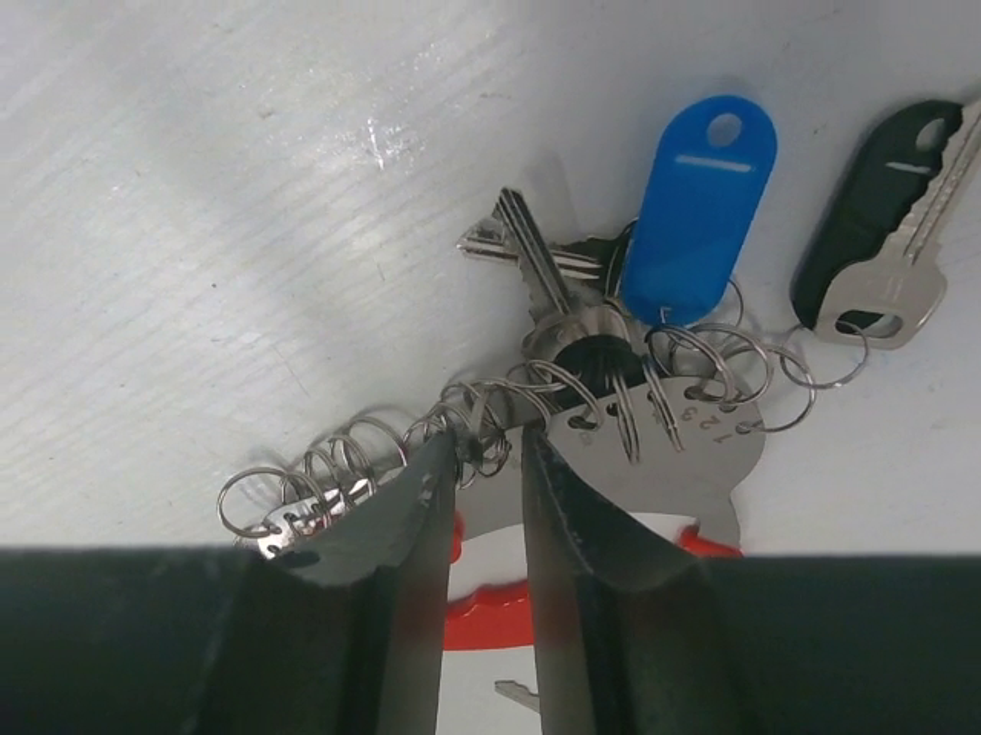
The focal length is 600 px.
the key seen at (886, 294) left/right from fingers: Right: 8.8 centimeters.
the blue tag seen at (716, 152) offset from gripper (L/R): Right: 4.3 centimeters.
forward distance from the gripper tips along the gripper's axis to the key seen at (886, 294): 1.5 centimeters.
